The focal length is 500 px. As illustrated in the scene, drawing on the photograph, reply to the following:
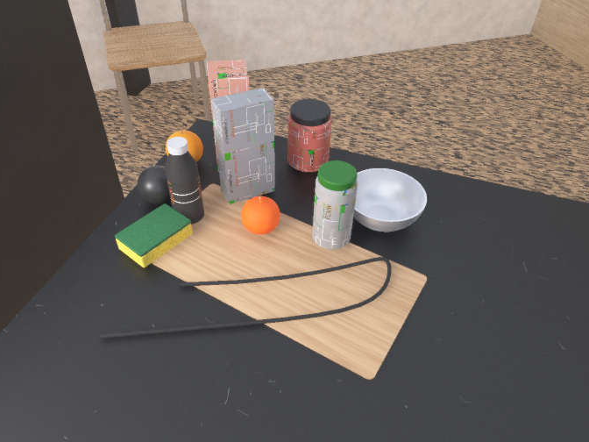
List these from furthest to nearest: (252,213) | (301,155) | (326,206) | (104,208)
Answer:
1. (104,208)
2. (301,155)
3. (252,213)
4. (326,206)

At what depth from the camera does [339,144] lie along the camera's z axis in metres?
2.582

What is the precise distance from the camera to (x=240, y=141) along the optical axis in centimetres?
79.5

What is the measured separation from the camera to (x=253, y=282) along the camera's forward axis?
74.5cm

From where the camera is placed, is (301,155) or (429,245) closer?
(429,245)

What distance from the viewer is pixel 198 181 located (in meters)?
0.795

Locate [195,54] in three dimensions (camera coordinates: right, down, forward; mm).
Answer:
(-454, -759, 2273)

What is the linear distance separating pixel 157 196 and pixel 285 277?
0.867 feet

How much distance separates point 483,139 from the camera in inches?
104.17

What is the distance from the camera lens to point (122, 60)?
2.213 meters

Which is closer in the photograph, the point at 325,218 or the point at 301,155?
the point at 325,218

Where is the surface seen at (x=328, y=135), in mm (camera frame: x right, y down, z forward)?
(62, -156, 903)

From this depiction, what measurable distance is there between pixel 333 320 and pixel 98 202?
80.6 cm

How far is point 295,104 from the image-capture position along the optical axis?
89.8cm

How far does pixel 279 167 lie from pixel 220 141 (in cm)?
18.4

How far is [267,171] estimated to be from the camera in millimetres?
862

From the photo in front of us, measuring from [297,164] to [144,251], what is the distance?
0.333 metres
